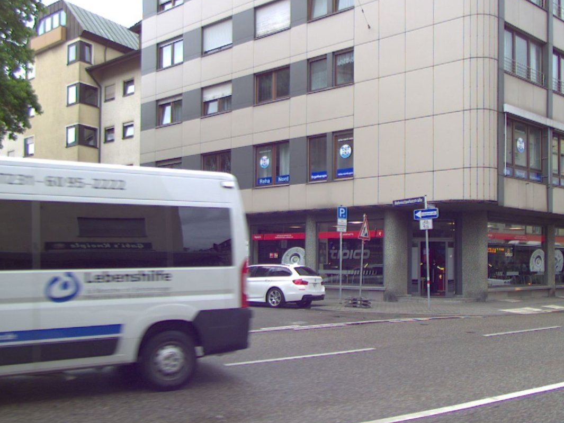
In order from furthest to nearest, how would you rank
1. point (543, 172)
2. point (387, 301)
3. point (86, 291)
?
point (543, 172), point (387, 301), point (86, 291)

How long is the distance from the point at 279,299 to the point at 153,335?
5.33 feet

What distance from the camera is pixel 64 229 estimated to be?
5.31 m

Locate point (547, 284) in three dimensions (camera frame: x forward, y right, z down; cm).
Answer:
(2328, 1197, 315)

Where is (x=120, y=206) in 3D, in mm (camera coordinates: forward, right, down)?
(5660, -1749, -43)

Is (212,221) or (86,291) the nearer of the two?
(86,291)

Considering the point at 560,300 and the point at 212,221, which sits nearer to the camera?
the point at 212,221

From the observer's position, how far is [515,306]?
684 inches

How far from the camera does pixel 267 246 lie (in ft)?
20.8

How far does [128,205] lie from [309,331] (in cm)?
590

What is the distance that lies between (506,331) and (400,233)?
10.3 meters

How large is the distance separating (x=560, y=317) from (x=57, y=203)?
12.5 m

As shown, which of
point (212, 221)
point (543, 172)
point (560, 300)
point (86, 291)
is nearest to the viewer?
point (86, 291)

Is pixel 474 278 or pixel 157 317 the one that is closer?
pixel 157 317

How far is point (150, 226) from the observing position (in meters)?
5.82

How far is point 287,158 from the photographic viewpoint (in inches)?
919

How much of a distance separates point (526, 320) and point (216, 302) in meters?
9.44

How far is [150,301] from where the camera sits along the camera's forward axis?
5679 mm

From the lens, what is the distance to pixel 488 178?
1868 cm

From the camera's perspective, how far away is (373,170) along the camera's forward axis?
20805 millimetres

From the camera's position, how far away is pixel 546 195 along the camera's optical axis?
69.2 ft

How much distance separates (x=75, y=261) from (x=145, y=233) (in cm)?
78

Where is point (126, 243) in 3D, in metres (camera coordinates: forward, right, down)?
(5.67, -1.69, 0.34)
